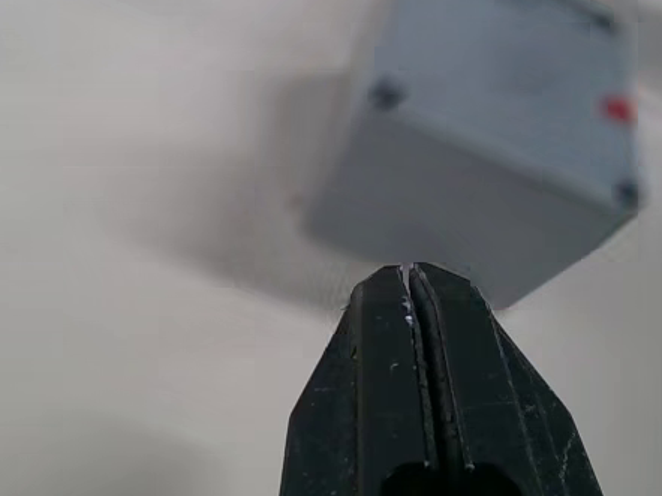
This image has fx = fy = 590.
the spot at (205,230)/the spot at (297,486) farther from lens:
spot at (205,230)
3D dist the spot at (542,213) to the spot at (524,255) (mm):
17
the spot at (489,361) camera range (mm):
67
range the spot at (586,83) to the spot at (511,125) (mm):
38
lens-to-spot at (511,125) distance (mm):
141
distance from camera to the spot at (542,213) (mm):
147
